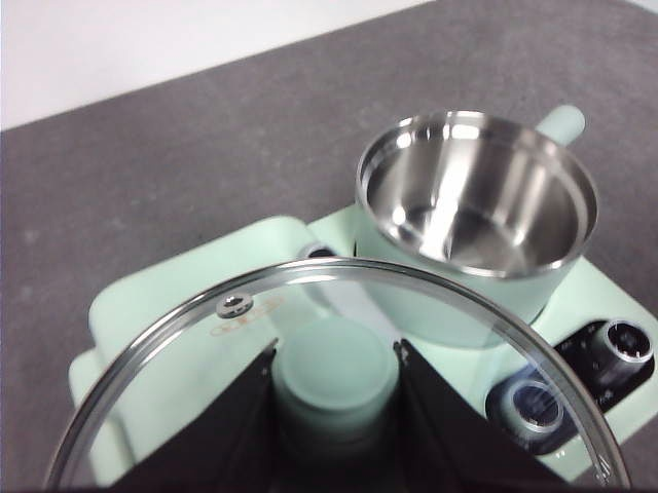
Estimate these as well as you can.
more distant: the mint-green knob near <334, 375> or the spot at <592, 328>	the spot at <592, 328>
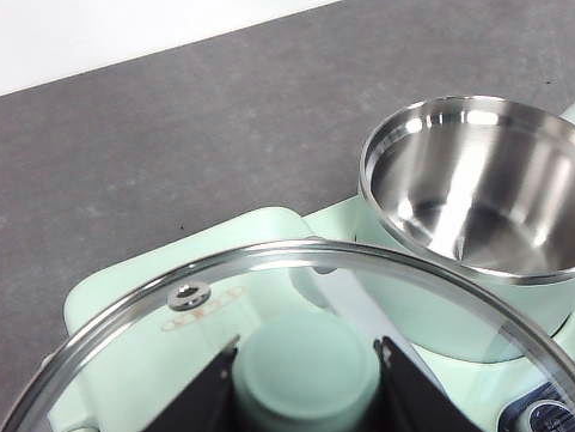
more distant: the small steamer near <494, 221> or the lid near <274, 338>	the small steamer
